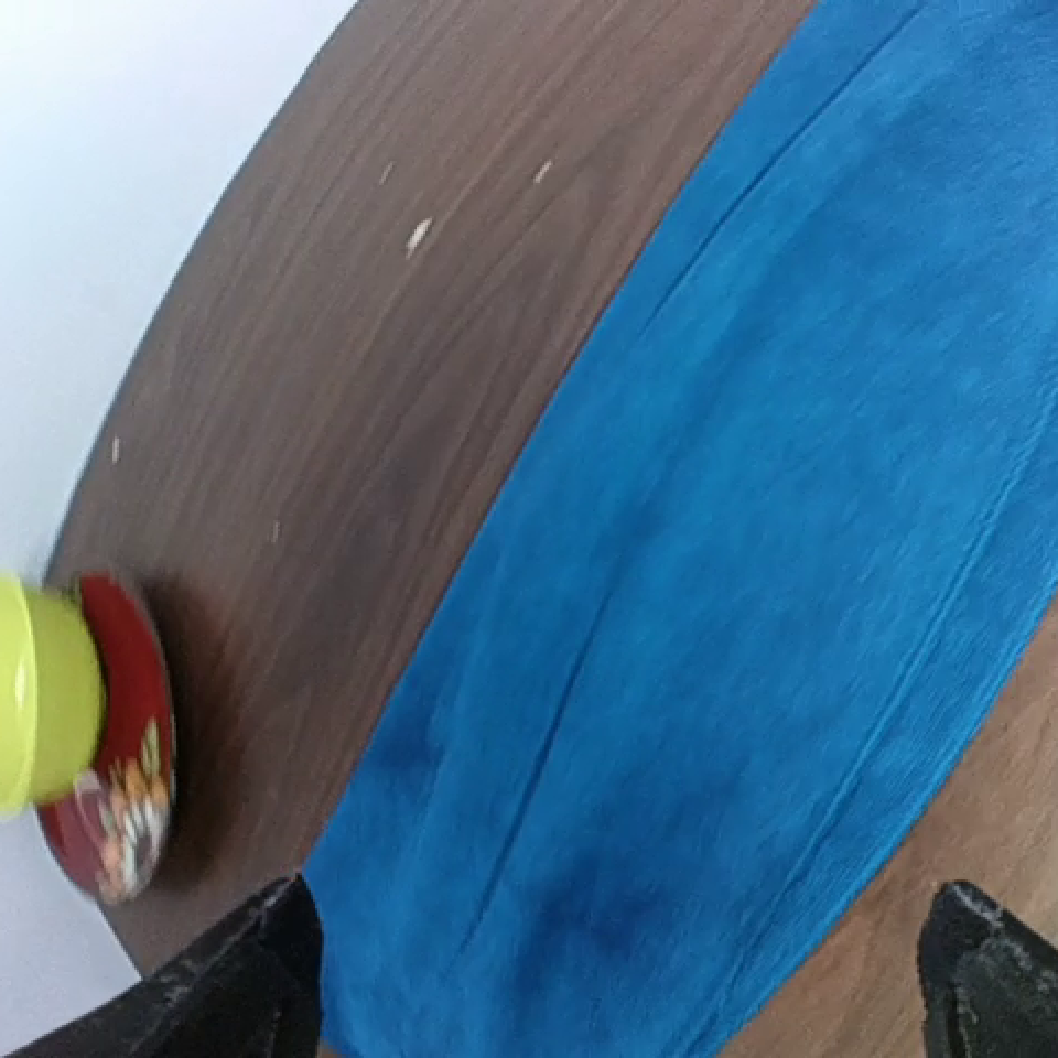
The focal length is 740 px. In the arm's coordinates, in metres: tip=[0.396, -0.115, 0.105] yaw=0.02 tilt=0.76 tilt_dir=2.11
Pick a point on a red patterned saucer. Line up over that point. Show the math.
Red patterned saucer: pixel (104, 832)
Where the gripper would land: (772, 836)
Gap right in the image ≈ -0.304 m
Gap up in the image ≈ -0.039 m
Image right, in the arm's axes = (cos(yaw), sin(yaw)) = (cos(0.02), sin(0.02)) = (1.000, 0.020)
Image up, in the arm's axes = (-sin(yaw), cos(yaw)) = (-0.020, 1.000)
Move = gap right · image right + gap up · image up = -0.304 · (1.000, 0.020) + (-0.039) · (-0.020, 1.000) = (-0.303, -0.045) m
Goal = tip + move = (0.396, -0.115) + (-0.303, -0.045) = (0.093, -0.160) m
Length of the move = √((-0.303)² + (-0.045)²) = 0.306 m
Lined up before the move (within 0.02 m)? 0.306 ≥ 0.02, so no
